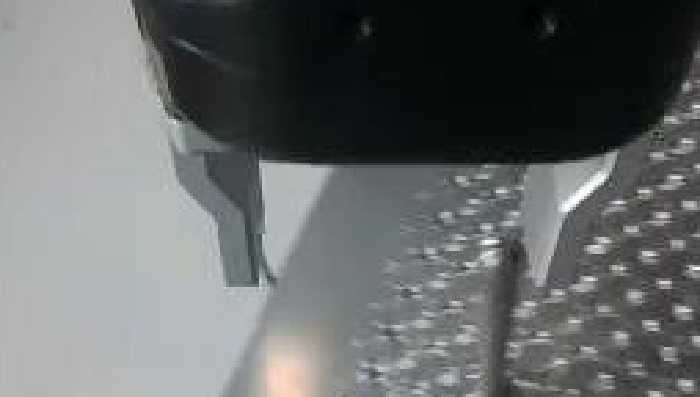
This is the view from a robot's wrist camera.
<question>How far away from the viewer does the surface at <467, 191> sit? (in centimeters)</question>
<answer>about 40.1 centimeters</answer>
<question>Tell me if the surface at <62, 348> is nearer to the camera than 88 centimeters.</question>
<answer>yep</answer>
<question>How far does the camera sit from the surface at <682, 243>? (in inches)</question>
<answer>about 14.7 inches</answer>
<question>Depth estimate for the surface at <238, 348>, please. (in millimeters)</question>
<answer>about 380 millimeters</answer>
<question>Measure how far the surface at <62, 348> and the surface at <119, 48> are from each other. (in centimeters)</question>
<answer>about 17.7 centimeters</answer>
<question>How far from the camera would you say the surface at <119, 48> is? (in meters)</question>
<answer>about 0.477 meters</answer>
